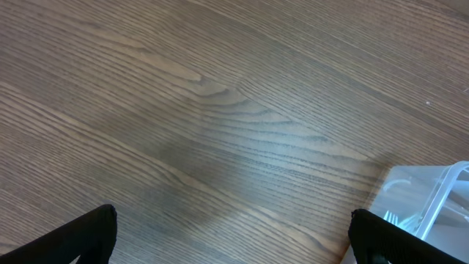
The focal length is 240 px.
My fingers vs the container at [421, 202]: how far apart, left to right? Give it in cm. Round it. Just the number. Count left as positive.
-19
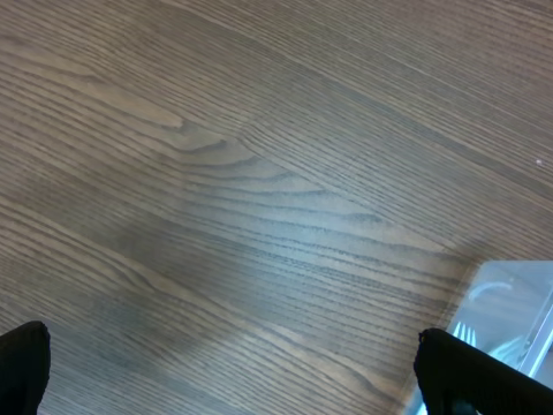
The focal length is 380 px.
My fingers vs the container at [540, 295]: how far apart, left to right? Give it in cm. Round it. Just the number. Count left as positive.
-20
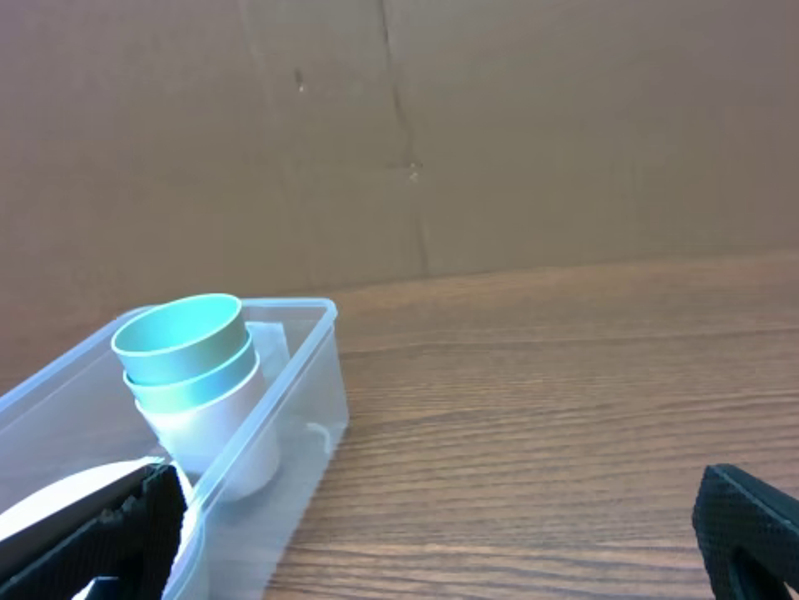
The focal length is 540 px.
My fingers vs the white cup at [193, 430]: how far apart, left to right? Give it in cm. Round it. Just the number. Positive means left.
14
